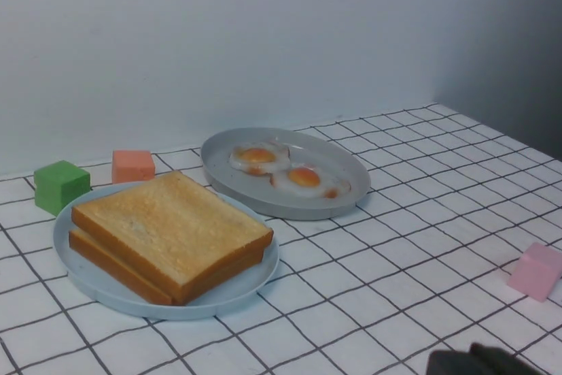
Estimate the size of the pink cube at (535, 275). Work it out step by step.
Real size ≈ 4.7 cm
Edge pixels: (526, 294), (550, 248)
Size in pixels = √((550 - 526)² + (294 - 248)²) = 52 px
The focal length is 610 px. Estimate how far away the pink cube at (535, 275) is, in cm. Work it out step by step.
Depth = focal length × real size / size in pixels = 610 × 4.7 / 52 = 55.1 cm
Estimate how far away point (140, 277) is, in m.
0.458
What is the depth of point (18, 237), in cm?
51.5
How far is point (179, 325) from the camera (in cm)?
45.3
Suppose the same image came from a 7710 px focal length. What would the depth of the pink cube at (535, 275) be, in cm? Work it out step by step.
Depth = focal length × real size / size in pixels = 7710 × 4.7 / 52 = 696.9 cm
